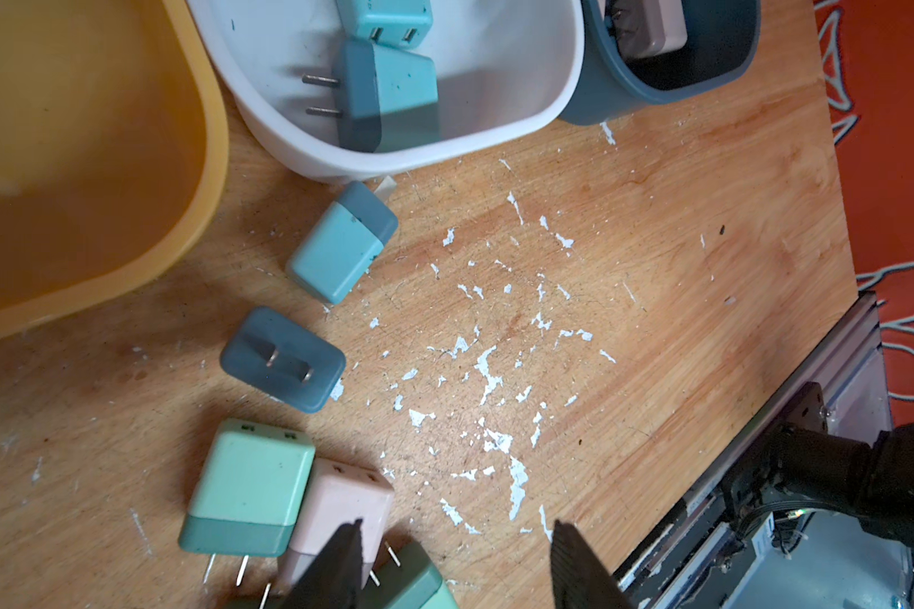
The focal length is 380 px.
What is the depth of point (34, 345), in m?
0.144
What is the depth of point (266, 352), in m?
0.139
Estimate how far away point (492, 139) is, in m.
0.159
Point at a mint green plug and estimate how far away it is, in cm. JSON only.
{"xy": [249, 493], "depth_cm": 15.5}
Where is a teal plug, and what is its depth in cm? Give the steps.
Pixel: (380, 29)
Opposite edges: (342, 24), (431, 24)
Apparent size = 431 - 342 = 89 px
Real size ≈ 4.3 cm
Distance from the camera = focal length · real size / apparent size = 380 · 4.3 / 89 = 18.4 cm
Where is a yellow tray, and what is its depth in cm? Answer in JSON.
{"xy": [68, 128], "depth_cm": 14.4}
